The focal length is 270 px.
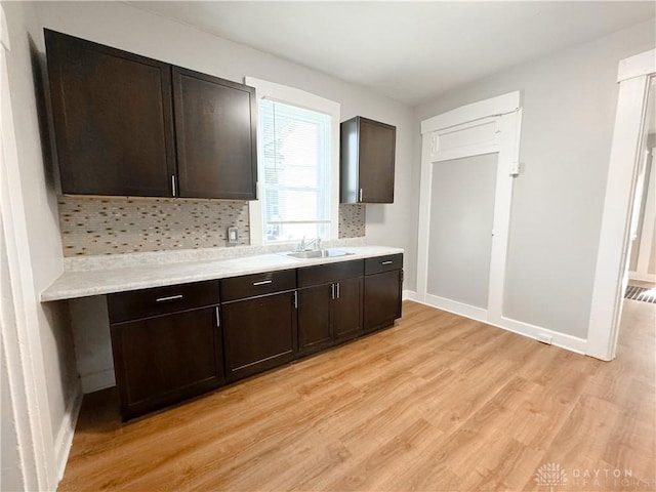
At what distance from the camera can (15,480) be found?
1036 millimetres

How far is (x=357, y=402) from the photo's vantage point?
72.3 inches

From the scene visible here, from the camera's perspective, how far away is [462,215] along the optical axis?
128 inches

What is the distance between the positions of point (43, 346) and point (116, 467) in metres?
0.70

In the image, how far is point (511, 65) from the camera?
106 inches

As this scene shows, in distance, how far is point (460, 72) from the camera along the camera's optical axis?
282 centimetres

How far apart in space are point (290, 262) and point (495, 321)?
245cm

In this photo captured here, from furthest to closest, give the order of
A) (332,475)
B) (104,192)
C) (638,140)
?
(638,140), (104,192), (332,475)

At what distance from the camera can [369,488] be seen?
1.25m

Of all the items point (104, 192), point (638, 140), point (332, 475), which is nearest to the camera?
point (332, 475)

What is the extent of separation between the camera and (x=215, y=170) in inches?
78.4

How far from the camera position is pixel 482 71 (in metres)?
2.81

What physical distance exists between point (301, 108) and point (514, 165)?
2.24 meters

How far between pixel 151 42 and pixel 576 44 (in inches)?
136

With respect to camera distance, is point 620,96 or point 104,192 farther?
point 620,96

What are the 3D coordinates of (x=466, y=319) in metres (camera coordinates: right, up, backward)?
(1.67, -0.88, -3.23)

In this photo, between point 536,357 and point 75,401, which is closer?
point 75,401

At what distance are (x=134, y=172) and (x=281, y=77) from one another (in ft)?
5.36

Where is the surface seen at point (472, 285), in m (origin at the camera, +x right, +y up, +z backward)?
(1.73, -0.47, -3.24)

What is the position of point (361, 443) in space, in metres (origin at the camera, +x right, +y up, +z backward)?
(0.19, -1.10, -1.51)

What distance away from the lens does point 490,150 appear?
2.94 m

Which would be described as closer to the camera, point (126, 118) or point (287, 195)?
point (126, 118)

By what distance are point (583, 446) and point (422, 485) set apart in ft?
3.20
